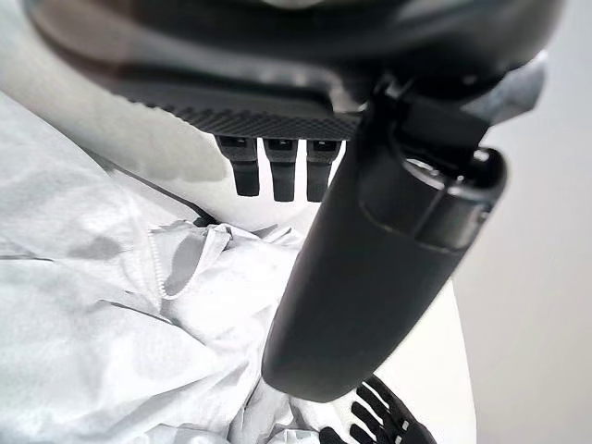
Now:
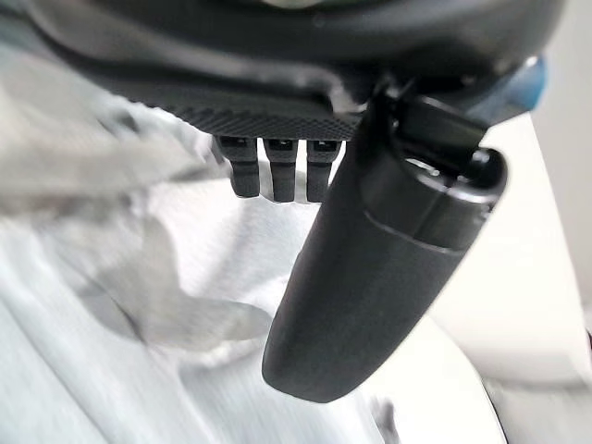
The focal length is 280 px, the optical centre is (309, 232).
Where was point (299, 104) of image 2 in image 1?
on the gripper
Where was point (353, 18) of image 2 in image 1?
on the gripper
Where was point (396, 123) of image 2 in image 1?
on the gripper
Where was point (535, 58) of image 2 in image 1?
on the gripper
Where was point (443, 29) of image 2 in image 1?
on the gripper
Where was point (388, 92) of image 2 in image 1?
on the gripper
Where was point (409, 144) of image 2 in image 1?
on the gripper
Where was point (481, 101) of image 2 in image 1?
on the gripper
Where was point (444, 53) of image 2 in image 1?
on the gripper
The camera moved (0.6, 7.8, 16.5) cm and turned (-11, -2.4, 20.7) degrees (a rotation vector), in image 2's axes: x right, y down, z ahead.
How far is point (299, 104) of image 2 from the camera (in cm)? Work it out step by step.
Same point in image 1: it moves with the camera, so can't triangulate
Depth by eye ≈ 5.4 cm
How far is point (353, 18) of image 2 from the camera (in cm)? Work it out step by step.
Same point in image 1: it moves with the camera, so can't triangulate
Depth by eye ≈ 4.2 cm
